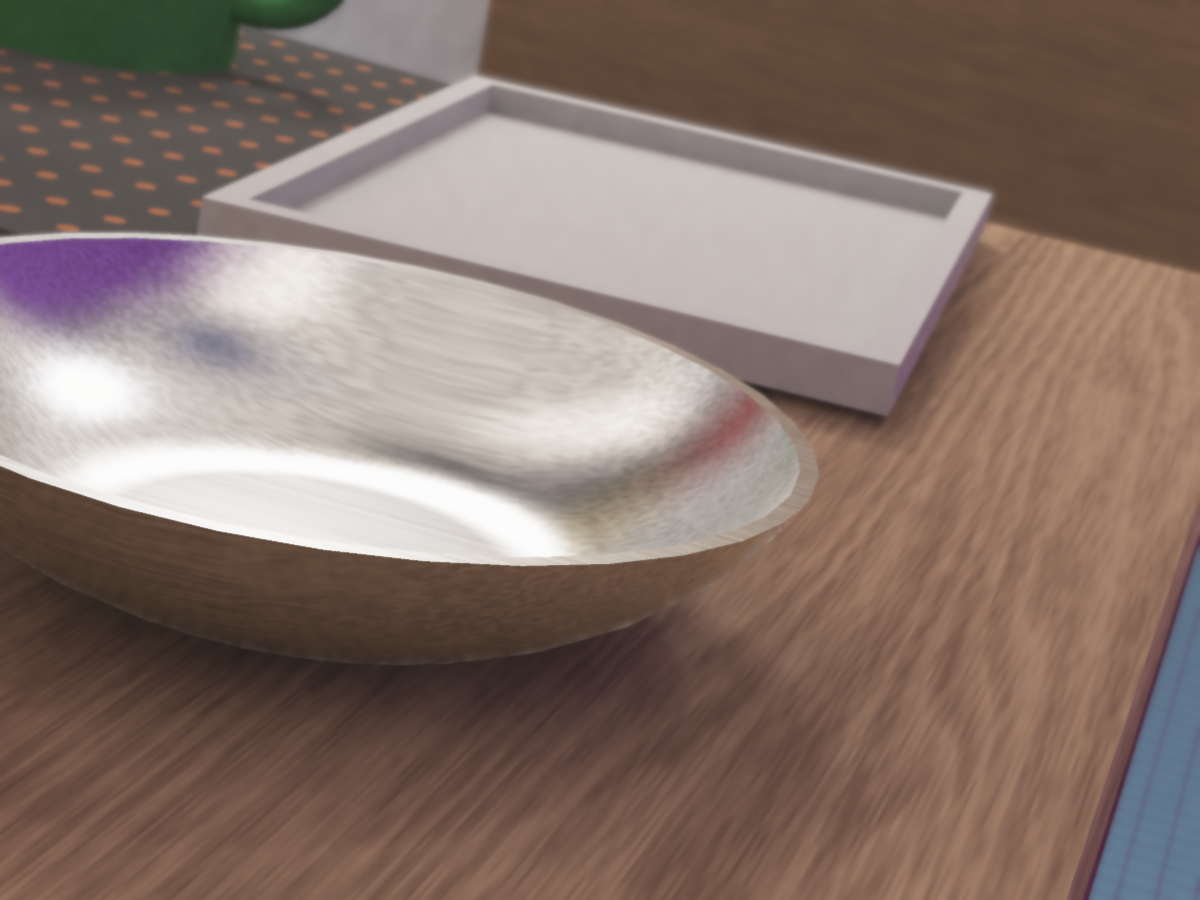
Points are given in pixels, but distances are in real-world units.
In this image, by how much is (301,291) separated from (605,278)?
0.15 meters

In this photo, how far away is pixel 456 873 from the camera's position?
0.33 m

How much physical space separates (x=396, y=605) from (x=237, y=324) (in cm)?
13.6

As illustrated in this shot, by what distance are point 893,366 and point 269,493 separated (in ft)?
0.55

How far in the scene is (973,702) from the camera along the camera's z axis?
418 mm

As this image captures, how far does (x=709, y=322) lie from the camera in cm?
56.2

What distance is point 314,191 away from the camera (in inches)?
24.95

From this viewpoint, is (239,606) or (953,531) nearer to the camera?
(239,606)

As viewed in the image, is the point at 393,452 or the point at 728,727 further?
the point at 393,452

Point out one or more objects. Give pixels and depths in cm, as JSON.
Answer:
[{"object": "bowl", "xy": [364, 451], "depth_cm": 46.1}]

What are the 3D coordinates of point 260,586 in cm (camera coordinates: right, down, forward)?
(-4.5, 1.8, 34.4)

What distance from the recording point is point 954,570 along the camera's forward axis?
0.48 metres

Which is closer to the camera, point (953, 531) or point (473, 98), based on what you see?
point (953, 531)

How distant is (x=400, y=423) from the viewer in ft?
1.53

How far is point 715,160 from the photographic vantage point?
769 mm

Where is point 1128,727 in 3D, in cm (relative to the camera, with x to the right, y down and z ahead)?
(8.5, 4.5, 42.2)

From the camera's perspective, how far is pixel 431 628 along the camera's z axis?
1.161 ft

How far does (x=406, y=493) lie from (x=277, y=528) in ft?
0.11
